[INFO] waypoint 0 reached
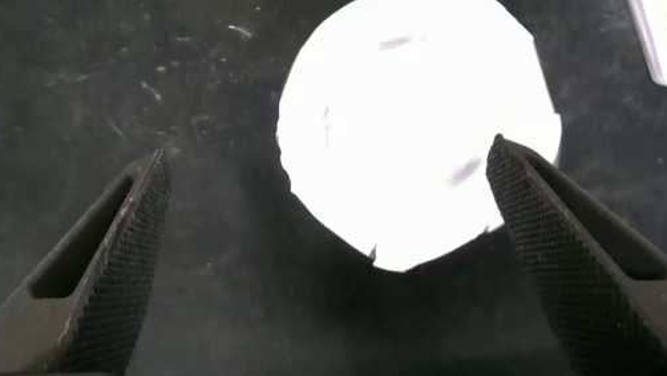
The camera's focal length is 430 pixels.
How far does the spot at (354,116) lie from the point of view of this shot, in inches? 6.1 inches
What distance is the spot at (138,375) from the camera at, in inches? 8.5 inches
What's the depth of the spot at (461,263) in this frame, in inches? 8.5 inches
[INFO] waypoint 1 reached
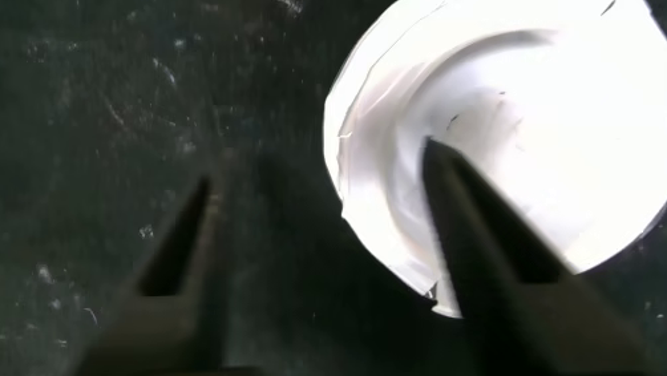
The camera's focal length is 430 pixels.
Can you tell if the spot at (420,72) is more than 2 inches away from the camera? yes
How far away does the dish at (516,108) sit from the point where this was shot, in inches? 5.3 inches
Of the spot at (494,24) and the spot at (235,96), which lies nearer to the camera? the spot at (494,24)
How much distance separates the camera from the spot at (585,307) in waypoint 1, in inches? 3.1 inches
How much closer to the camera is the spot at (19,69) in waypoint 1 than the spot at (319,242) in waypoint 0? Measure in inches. 3.0 inches
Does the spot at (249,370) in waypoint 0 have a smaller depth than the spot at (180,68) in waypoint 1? no
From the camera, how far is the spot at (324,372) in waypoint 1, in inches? 7.6 inches
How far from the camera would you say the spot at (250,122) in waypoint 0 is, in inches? 7.1 inches
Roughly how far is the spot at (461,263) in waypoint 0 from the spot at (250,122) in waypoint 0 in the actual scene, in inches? 4.8 inches
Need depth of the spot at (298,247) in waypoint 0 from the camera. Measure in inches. 8.0 inches
